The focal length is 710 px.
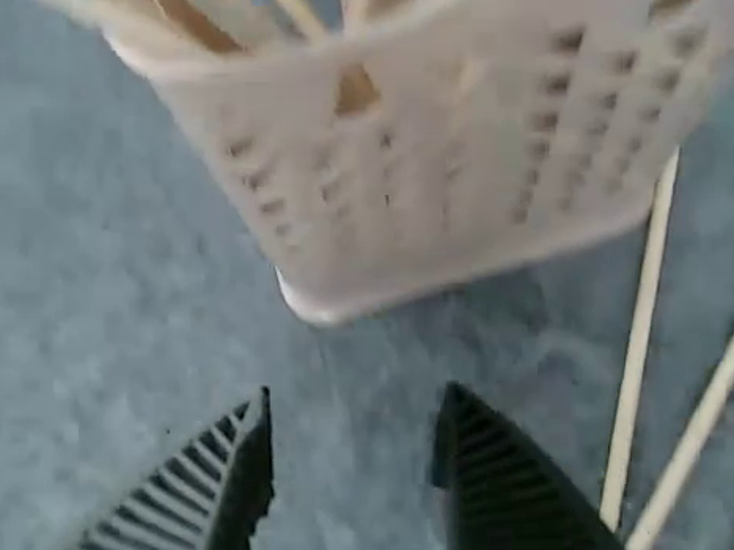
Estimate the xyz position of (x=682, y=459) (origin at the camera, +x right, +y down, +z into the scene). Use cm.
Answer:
(9.3, 5.5, 21.6)

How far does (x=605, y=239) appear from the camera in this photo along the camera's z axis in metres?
0.228

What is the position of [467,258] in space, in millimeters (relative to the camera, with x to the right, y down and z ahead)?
(31, -5, 222)

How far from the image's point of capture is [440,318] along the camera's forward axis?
0.749 ft

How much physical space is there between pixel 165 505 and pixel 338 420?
0.133 m

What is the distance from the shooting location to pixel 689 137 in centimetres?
23.0

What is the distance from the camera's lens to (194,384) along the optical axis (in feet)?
0.760

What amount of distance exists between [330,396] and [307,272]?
0.049 meters

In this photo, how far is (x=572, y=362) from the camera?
0.223m

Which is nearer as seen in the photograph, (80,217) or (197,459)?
(197,459)

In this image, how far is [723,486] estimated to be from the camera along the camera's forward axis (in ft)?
0.707

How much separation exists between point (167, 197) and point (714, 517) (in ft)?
0.658

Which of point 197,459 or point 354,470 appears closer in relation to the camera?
point 197,459

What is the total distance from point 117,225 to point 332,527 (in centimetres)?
12.5

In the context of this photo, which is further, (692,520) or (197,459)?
(692,520)

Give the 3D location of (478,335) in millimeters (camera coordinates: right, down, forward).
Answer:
(35, 19, 227)

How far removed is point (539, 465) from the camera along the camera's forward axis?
106mm

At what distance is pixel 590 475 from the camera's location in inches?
8.60

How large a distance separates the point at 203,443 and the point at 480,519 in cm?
4.3

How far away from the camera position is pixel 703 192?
8.95 inches
